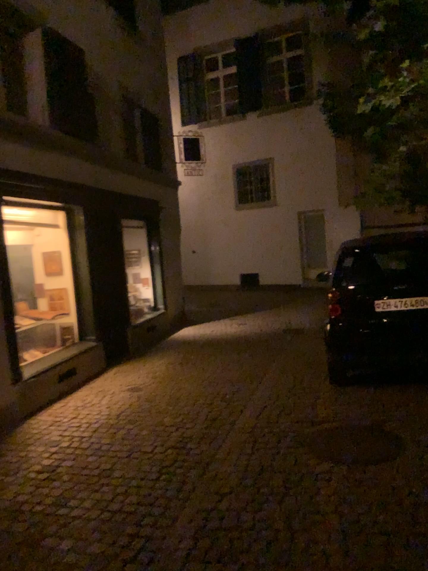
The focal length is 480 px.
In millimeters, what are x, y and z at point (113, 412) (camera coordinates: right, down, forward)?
(-964, 1293, 4637)

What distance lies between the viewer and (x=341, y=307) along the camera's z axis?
490 cm

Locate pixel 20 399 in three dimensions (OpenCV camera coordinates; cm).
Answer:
(-189, 117, 468)

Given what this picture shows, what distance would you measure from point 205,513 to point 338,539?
0.81m

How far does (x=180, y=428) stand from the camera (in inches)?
165

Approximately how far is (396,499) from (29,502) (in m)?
2.31

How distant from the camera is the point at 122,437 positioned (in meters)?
4.07

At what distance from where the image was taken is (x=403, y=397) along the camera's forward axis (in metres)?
4.34

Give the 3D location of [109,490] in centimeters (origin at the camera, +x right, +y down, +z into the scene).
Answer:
(-70, 142, 321)

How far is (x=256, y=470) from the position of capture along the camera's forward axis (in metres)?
3.35

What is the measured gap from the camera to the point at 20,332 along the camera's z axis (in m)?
4.85

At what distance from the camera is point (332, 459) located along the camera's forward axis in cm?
338

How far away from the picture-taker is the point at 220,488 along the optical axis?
10.3 ft

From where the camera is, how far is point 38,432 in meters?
4.25

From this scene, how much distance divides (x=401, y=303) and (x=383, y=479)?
209 cm
